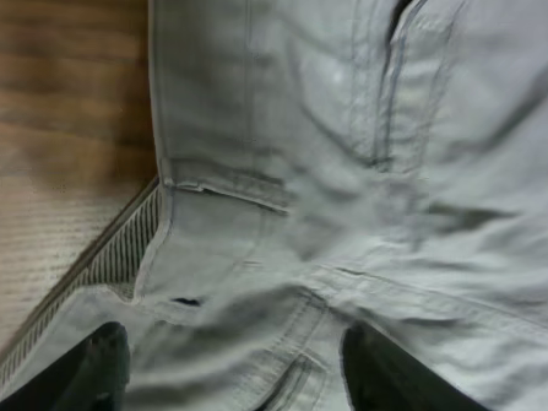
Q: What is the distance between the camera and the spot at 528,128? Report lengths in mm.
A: 234 mm
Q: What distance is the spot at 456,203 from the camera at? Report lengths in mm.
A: 225 mm
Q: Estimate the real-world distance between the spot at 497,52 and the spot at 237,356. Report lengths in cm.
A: 20.2 cm
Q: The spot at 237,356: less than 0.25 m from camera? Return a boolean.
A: True
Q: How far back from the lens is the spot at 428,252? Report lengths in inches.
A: 8.8 in
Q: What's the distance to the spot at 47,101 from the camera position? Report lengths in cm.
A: 14.1 cm
